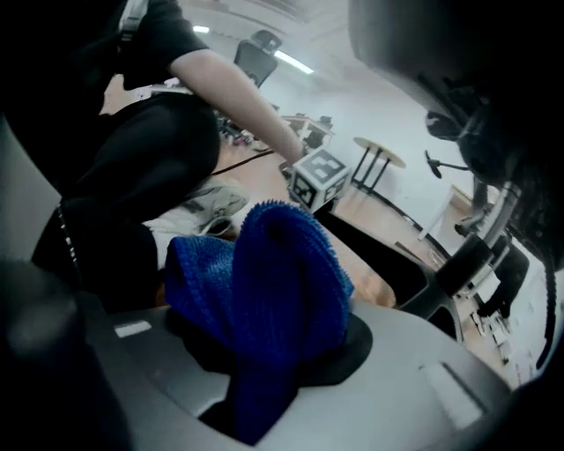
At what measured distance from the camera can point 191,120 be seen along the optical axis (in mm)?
158

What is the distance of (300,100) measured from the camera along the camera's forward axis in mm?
3013

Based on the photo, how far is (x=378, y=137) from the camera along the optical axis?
1949 millimetres

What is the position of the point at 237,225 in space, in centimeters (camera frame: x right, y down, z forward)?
(-10.6, 1.1, 31.9)

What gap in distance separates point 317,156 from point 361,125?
3139mm

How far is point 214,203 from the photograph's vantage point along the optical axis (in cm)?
23.0

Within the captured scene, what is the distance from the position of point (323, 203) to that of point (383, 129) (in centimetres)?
302.2

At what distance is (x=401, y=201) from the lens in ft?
5.91

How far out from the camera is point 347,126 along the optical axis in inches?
91.98

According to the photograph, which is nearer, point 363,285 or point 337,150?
point 363,285

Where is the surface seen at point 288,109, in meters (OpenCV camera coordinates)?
(0.238, -3.330, 3.256)

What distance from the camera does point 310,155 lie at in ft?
0.63

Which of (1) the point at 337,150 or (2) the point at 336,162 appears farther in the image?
(1) the point at 337,150

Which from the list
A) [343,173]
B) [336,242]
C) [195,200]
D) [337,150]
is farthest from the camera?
[337,150]

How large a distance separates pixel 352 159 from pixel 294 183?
2.85 m

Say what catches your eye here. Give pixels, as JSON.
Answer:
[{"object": "bunched blue cloth", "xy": [282, 282]}]

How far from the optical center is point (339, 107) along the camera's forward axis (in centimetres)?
236.2

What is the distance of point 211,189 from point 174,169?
0.260 feet
